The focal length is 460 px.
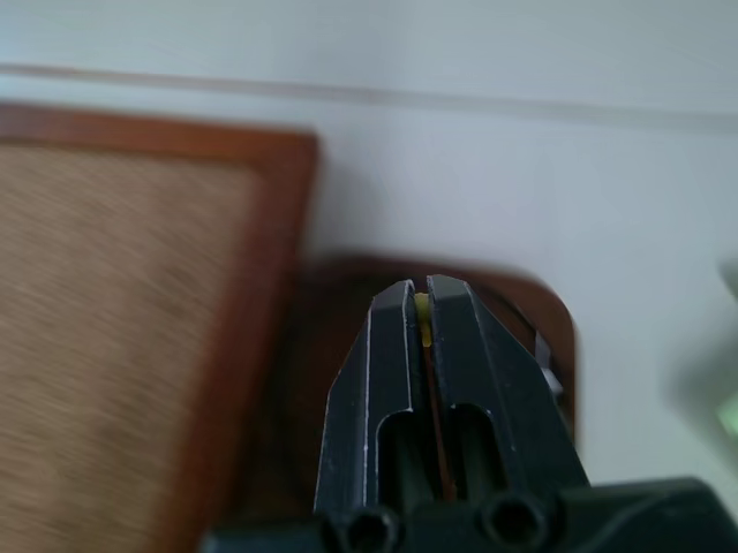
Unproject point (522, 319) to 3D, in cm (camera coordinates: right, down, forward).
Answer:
(5.5, 1.5, 15.8)

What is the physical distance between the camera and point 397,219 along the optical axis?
0.601ft

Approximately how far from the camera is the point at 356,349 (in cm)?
7.6

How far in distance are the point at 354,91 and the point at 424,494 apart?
191 millimetres

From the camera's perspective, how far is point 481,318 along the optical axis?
0.08 meters

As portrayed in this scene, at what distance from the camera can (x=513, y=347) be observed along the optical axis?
7.0 centimetres

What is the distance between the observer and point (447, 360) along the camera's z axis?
0.07 meters

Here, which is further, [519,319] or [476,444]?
[519,319]

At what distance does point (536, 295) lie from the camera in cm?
16.2

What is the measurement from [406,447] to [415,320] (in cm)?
2.5

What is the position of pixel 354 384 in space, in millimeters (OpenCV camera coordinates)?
(-1, 16, 70)

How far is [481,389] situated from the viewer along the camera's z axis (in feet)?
0.21

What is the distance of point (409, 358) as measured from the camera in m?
0.07

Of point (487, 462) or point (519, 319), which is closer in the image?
point (487, 462)

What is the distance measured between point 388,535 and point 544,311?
0.12 metres

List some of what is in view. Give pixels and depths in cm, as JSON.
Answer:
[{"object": "small yellow pushpin", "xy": [423, 318], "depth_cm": 8.5}, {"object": "tray", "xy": [551, 335], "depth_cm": 15.5}]
